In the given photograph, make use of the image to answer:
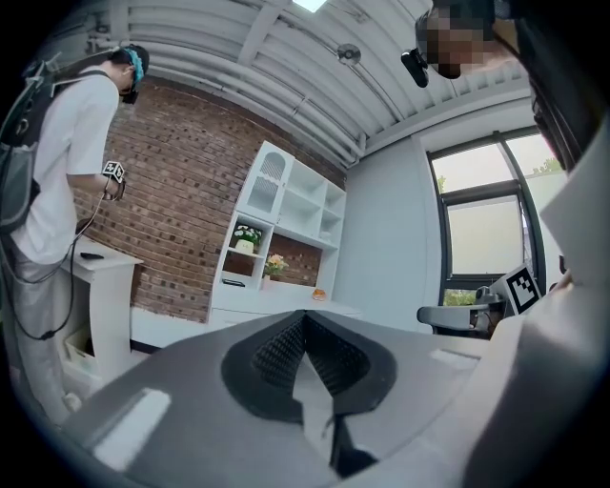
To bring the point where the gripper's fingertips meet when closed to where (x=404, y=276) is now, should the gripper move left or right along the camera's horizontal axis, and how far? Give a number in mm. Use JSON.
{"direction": "right", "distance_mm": 859}

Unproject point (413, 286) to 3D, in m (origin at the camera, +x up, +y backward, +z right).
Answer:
(-0.377, -1.011, 0.902)

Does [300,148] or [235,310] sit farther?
[300,148]

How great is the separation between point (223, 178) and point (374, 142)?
6.334 feet

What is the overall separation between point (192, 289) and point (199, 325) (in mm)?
308

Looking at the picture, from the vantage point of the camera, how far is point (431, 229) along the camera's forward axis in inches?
39.79

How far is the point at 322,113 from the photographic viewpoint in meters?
1.52

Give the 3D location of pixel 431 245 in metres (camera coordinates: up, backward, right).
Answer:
(-0.034, -0.982, 1.057)

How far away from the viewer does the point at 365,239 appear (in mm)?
1537

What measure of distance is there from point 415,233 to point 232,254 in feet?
5.32

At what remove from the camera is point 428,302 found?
868 mm

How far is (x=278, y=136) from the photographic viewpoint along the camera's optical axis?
1.47 m

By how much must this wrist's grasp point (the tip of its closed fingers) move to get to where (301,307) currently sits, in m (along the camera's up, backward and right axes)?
(-0.351, -0.724, -0.029)

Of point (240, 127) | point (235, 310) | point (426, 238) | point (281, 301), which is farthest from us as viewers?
point (240, 127)

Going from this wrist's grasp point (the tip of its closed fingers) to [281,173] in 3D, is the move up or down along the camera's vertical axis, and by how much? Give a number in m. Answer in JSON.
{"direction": "up", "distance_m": 0.602}

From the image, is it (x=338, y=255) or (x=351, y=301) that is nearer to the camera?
(x=351, y=301)

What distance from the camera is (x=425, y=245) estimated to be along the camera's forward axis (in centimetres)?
102.2

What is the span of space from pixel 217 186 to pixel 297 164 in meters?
0.74

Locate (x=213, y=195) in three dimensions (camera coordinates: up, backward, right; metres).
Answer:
(0.384, -1.064, -0.774)

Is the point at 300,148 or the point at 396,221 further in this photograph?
the point at 300,148

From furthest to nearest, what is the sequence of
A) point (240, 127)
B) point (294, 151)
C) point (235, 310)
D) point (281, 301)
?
point (294, 151)
point (240, 127)
point (281, 301)
point (235, 310)

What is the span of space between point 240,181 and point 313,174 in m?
0.69

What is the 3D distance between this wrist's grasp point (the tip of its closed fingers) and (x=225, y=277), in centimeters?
111.2

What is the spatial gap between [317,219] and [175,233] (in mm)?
1193

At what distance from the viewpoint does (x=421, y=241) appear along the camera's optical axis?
1.06 m

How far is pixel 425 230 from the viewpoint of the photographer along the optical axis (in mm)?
1052

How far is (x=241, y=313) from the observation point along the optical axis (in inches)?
21.54
